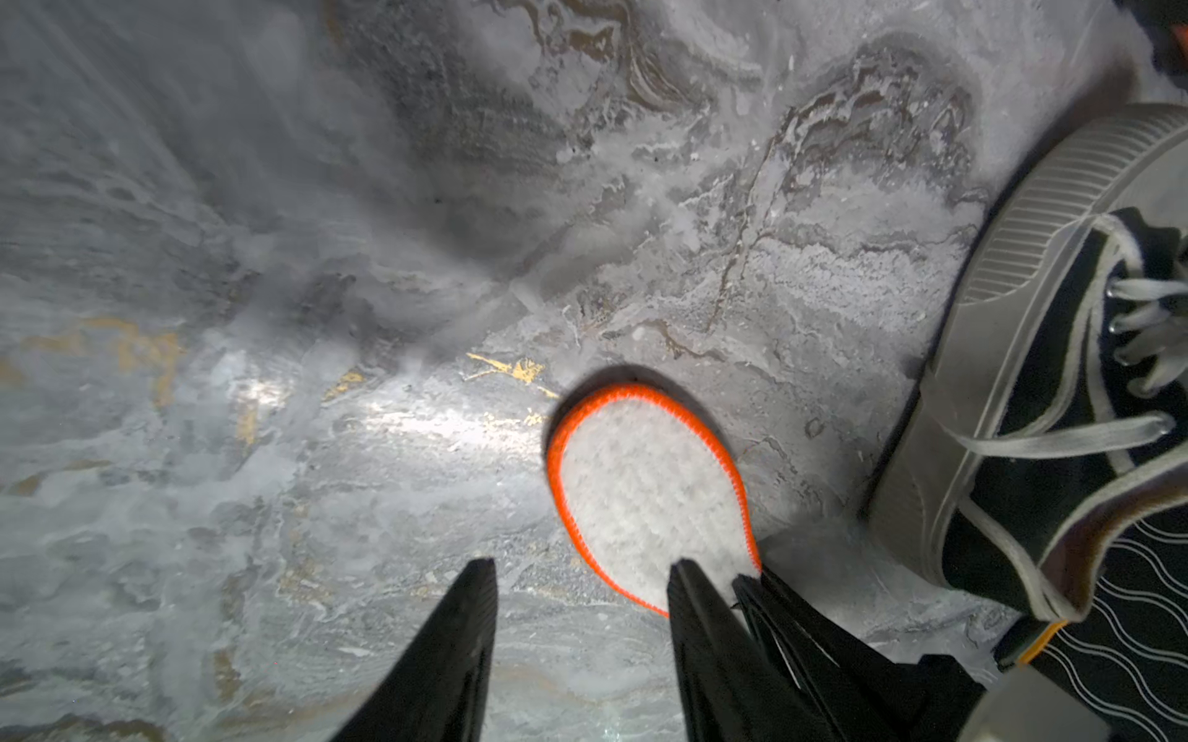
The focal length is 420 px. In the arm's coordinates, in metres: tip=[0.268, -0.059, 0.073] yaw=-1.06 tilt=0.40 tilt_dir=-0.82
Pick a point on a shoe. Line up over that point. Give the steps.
Shoe: pixel (1041, 449)
Spot straight below the gripper: (516, 433)
Error right in the picture ~ 0.213 m
Error up in the picture ~ -0.021 m
Picture right, in the arm's axes = (cos(yaw), sin(yaw)) = (cos(-1.06), sin(-1.06)) = (0.489, -0.872)
Picture up, in the arm's axes = (-sin(yaw), cos(yaw)) = (0.872, 0.489)
Move = error right * picture right + error up * picture up = 0.213 * (0.489, -0.872) + (-0.021) * (0.872, 0.489) = (0.086, -0.196) m
New position = tip + move = (0.268, -0.059) + (0.086, -0.196) = (0.354, -0.255) m
Length of the move = sqrt(0.086**2 + (-0.196)**2) = 0.214 m
Already lined up (within 0.02 m)? 0.214 >= 0.02, so no
